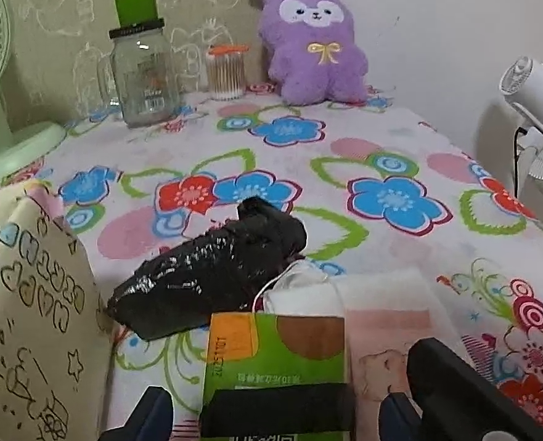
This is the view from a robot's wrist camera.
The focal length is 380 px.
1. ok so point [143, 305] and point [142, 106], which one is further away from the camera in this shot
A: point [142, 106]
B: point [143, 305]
A: point [142, 106]
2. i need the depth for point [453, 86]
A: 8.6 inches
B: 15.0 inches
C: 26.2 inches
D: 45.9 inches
C: 26.2 inches
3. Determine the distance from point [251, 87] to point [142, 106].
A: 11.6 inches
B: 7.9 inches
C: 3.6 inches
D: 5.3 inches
B: 7.9 inches
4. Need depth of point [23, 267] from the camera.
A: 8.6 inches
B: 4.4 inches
B: 4.4 inches
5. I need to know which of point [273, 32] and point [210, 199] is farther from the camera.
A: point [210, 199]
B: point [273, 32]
B: point [273, 32]
